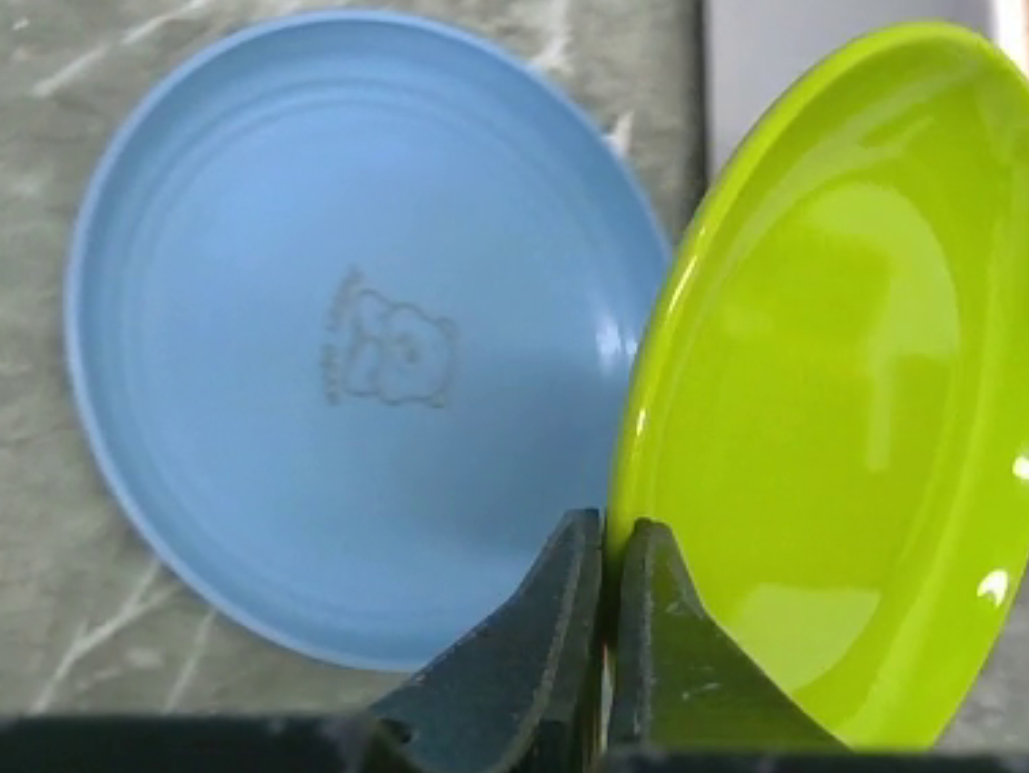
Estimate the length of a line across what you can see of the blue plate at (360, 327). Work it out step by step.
Real size ≈ 19.2 cm
Opposite edges: (137, 526), (575, 110)
Size in the image = sqrt((575 - 137)^2 + (526 - 110)^2) = 604 px
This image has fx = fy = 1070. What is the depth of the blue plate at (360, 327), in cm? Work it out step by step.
Depth = focal length * real size / size in the image = 1070 * 19.2 / 604 = 34.0 cm
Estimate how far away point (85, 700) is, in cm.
27.7
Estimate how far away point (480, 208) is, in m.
0.37
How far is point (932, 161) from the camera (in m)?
0.20
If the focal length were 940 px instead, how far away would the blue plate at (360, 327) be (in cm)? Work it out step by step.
Depth = focal length * real size / size in the image = 940 * 19.2 / 604 = 29.9 cm
